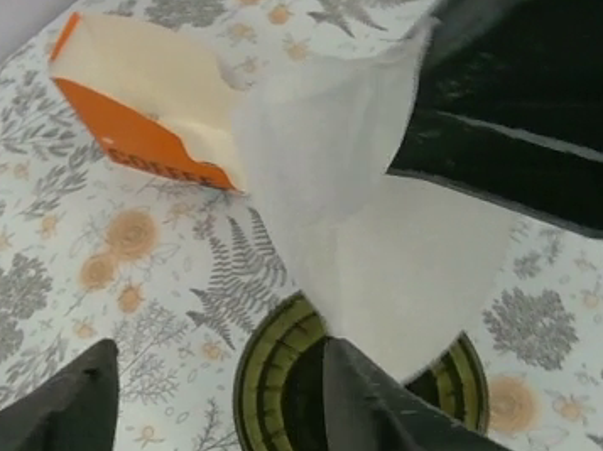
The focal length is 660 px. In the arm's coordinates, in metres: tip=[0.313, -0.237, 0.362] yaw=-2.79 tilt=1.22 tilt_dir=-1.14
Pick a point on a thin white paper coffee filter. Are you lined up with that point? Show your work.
Thin white paper coffee filter: pixel (396, 259)
Where the gripper would land if lowered straight down: (309, 437)
Gap right in the picture ≈ 0.042 m
Gap up in the picture ≈ 0.037 m
Picture right, in the arm's axes = (cos(yaw), sin(yaw)) = (cos(-2.79), sin(-2.79)) = (-0.939, -0.344)
Picture up, in the arm's axes = (-sin(yaw), cos(yaw)) = (0.344, -0.939)
Move = gap right * picture right + gap up * picture up = 0.042 * (-0.939, -0.344) + 0.037 * (0.344, -0.939) = (-0.027, -0.049) m
New position = tip + move = (0.313, -0.237) + (-0.027, -0.049) = (0.286, -0.286) m
Distance to move = sqrt((-0.027)^2 + (-0.049)^2) = 0.056 m
Lined up (within 0.02 m)? 0.056 >= 0.02, so no
